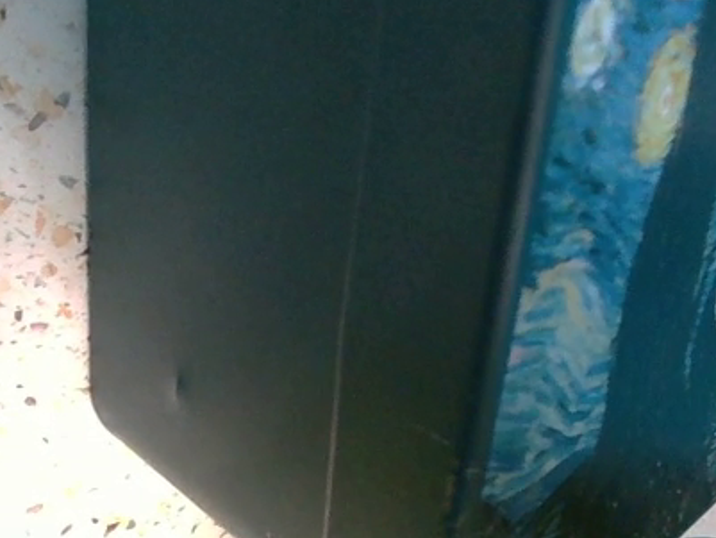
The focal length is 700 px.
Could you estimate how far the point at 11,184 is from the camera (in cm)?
9.6

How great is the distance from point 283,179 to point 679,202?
0.040 m

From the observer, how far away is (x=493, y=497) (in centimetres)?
6.0

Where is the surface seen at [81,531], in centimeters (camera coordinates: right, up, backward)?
(-4.9, -4.7, -11.8)

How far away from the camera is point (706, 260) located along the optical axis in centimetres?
8.2

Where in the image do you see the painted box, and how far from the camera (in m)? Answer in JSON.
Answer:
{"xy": [275, 245], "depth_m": 0.072}

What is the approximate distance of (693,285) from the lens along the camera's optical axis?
0.268 feet

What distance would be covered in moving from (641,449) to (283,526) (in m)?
0.043

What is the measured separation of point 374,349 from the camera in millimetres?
63

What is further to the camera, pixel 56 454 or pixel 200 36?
pixel 56 454

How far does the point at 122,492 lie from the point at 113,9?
0.082m

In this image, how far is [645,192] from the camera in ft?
0.215

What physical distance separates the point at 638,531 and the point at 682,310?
0.032 metres

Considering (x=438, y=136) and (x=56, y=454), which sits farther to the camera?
(x=56, y=454)

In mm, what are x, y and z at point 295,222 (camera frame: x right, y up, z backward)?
(-6, 5, -69)

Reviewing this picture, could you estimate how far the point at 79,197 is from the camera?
104 millimetres

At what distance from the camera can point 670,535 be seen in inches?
4.11
